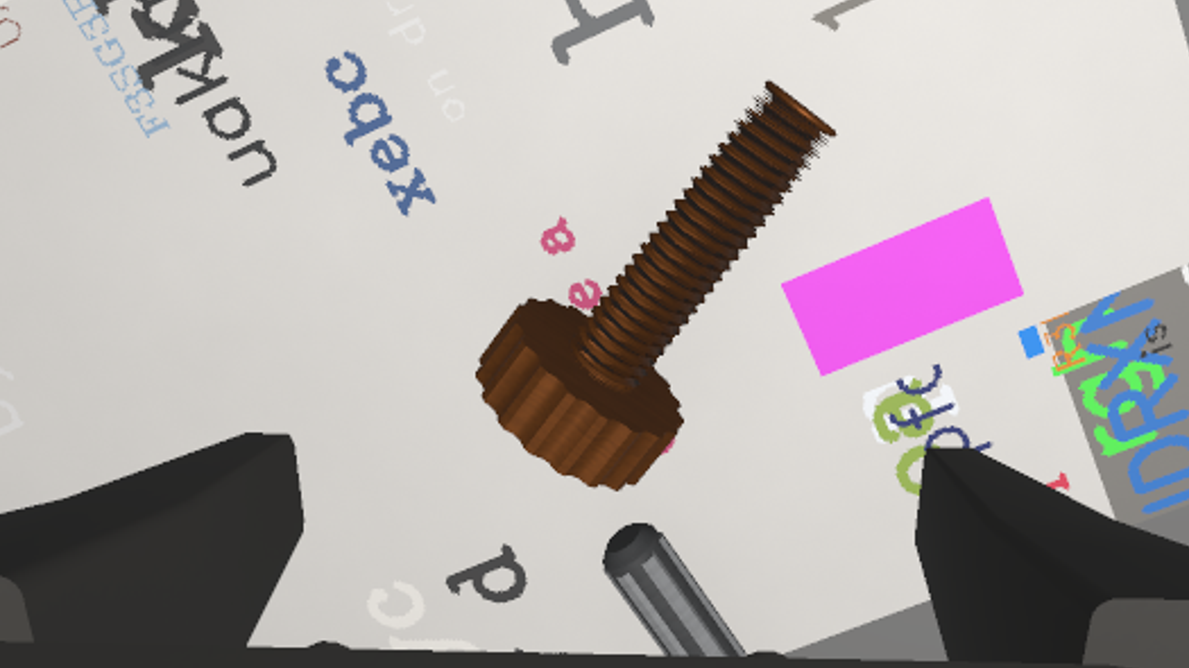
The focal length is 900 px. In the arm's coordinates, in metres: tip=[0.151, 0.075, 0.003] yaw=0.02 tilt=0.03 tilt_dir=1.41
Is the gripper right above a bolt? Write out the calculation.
Bolt: at (603, 363)
Where the gripper would land: (636, 305)
Error right in the image ≈ -0.007 m
Error up in the image ≈ -0.012 m
Image right, in the arm's axes = (cos(yaw), sin(yaw)) = (cos(0.02), sin(0.02)) = (1.000, 0.020)
Image up, in the arm's axes = (-sin(yaw), cos(yaw)) = (-0.020, 1.000)
Move = error right × image right + error up × image up = -0.007 × (1.000, 0.020) + (-0.012) × (-0.020, 1.000) = (-0.007, -0.012) m
Goal = tip + move = (0.151, 0.075) + (-0.007, -0.012) = (0.144, 0.063) m
Distance to move = √((-0.007)² + (-0.012)²) = 0.014 m
Lined up (within 0.02 m)? 0.014 < 0.02, so yes
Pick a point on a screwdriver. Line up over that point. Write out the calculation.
Screwdriver: at (666, 594)
Where the gripper would land: (636, 305)
Error right in the image ≈ 0.007 m
Error up in the image ≈ -0.085 m
Image right, in the arm's axes = (cos(yaw), sin(yaw)) = (cos(0.02), sin(0.02)) = (1.000, 0.020)
Image up, in the arm's axes = (-sin(yaw), cos(yaw)) = (-0.020, 1.000)
Move = error right × image right + error up × image up = 0.007 × (1.000, 0.020) + (-0.085) × (-0.020, 1.000) = (0.009, -0.085) m
Goal = tip + move = (0.151, 0.075) + (0.009, -0.085) = (0.160, -0.010) m
Distance to move = √(0.009² + (-0.085)²) = 0.085 m
Lined up already (within 0.02 m)? 0.085 ≥ 0.02, so no
